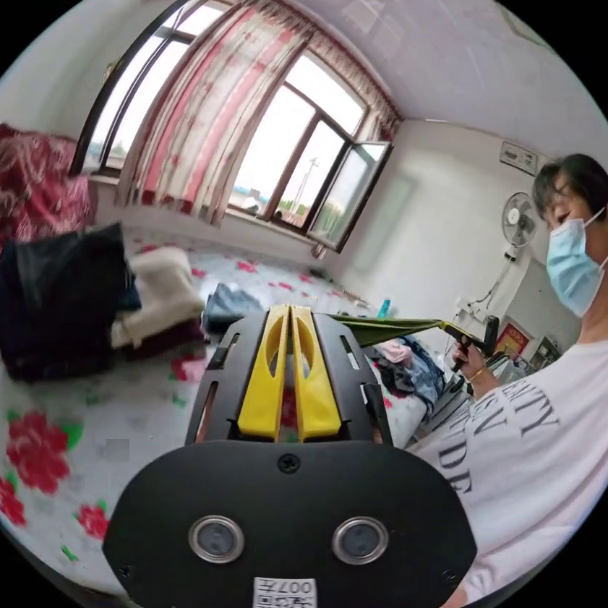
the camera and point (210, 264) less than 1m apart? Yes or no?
No.
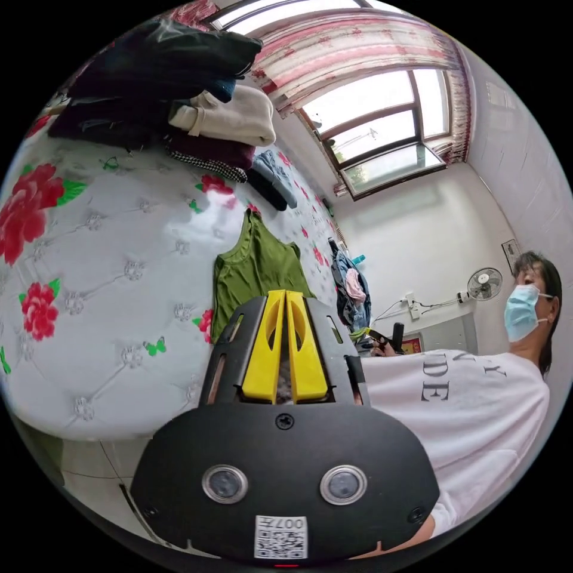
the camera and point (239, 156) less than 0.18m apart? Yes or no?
No.
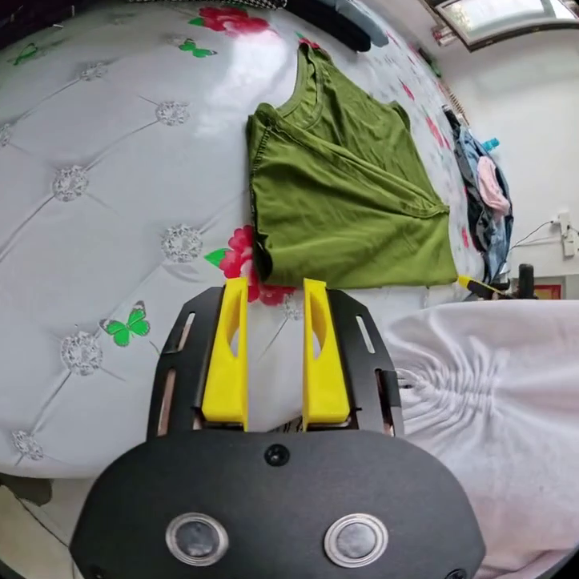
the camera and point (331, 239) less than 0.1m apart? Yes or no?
No.
